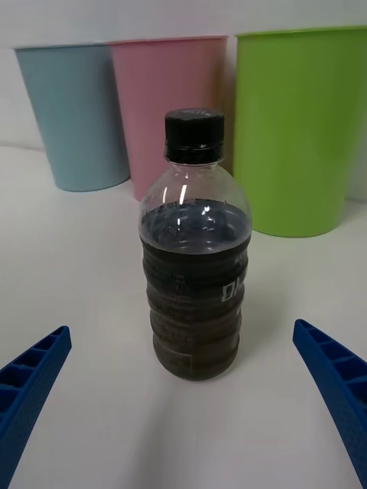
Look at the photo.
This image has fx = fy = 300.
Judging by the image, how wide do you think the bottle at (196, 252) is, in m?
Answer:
0.063 m.
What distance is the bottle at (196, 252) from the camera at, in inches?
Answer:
6.3 in.
